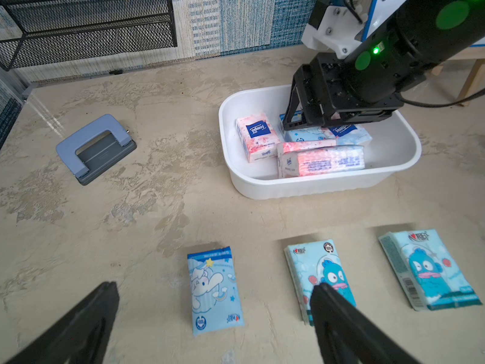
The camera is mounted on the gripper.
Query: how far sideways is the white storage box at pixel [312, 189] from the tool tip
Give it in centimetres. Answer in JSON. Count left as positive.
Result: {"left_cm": -12.4}
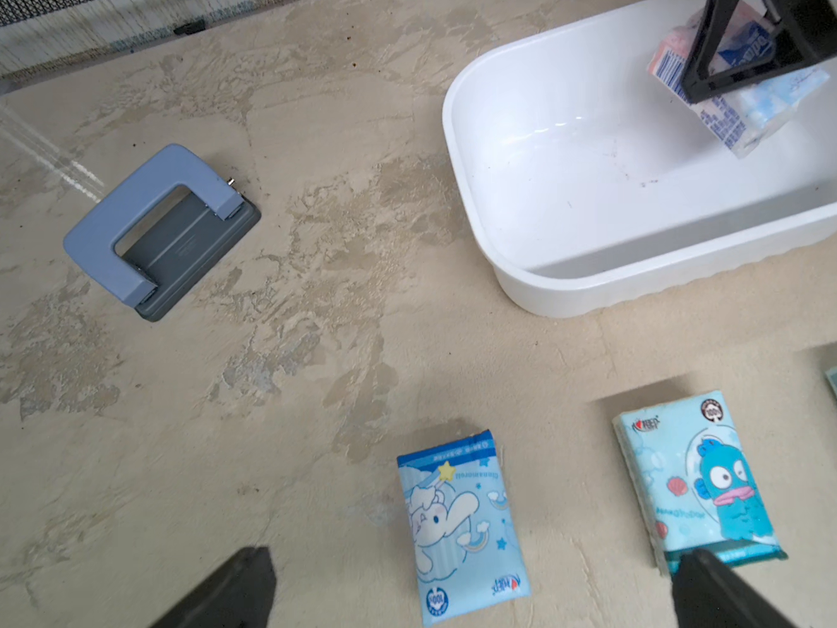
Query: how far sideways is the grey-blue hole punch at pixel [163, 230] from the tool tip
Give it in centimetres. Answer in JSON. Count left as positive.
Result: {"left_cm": 22.3}
